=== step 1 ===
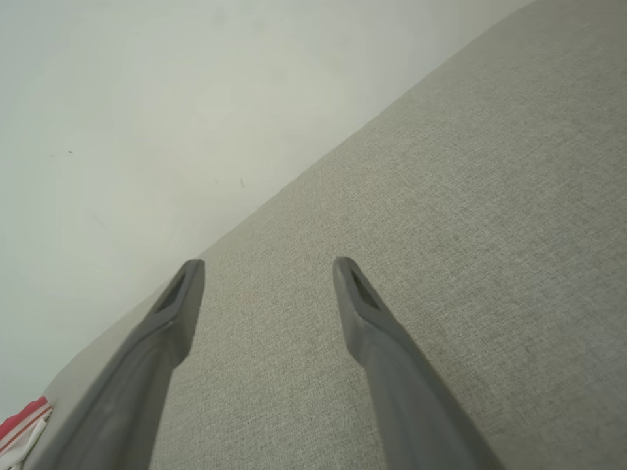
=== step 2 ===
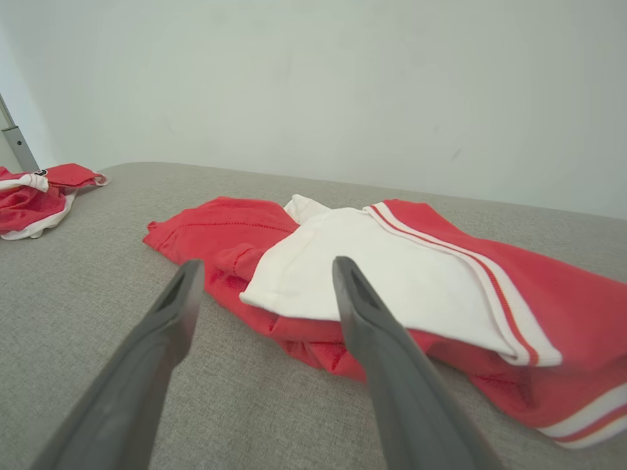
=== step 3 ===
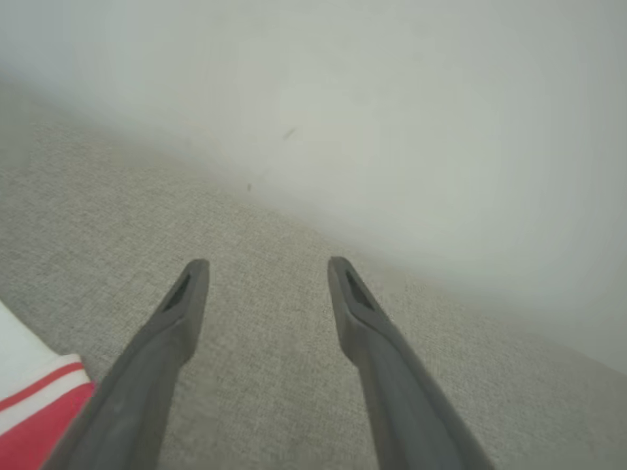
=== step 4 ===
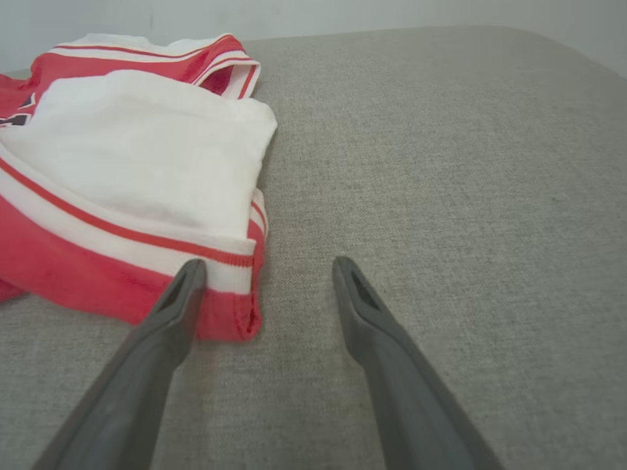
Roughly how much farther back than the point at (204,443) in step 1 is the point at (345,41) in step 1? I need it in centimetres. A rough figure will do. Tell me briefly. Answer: Roughly 32 cm.
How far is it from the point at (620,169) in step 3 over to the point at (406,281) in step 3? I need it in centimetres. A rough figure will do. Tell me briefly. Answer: I'd say 23 cm.
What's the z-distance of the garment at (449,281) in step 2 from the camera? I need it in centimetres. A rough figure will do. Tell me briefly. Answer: Around 16 cm.
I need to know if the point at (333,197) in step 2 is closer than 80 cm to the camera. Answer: yes
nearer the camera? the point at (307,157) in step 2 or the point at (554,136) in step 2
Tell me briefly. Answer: The point at (554,136) in step 2 sits closer.
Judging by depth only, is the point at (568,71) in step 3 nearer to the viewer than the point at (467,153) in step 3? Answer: yes
